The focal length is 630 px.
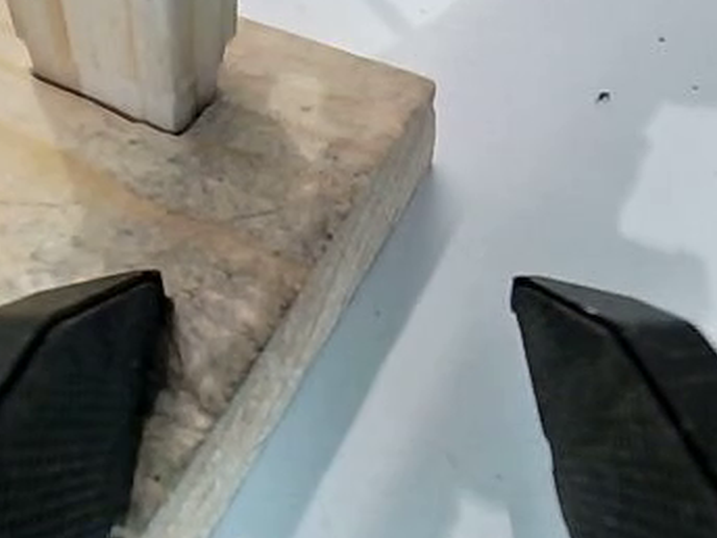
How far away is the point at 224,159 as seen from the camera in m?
0.115

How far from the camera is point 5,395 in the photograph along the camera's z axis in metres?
0.059

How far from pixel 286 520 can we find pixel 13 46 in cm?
11.2

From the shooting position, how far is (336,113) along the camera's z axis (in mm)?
120

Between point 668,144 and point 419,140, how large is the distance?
0.063 meters

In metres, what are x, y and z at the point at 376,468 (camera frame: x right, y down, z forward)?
(0.003, 0.035, 0.113)

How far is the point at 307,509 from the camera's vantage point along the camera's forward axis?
11.0 cm

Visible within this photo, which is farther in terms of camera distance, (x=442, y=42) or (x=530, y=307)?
(x=442, y=42)

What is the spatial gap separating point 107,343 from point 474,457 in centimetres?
6.8

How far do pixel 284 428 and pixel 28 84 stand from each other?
8.6cm

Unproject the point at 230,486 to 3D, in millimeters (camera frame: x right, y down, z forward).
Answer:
(-22, 37, 106)

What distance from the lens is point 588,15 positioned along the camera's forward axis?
0.172 meters

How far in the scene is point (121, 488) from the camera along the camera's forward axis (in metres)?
0.081

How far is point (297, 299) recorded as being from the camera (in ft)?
0.333

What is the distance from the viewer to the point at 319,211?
0.108m

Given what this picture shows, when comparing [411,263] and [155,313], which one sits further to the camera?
[411,263]

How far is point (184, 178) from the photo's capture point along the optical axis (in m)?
0.113

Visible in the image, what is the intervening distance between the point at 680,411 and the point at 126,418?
0.212ft

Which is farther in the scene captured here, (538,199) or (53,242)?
(538,199)

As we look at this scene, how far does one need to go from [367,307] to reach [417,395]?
20 mm

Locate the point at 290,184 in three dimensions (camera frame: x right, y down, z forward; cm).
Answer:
(-1.2, -1.5, 11.2)
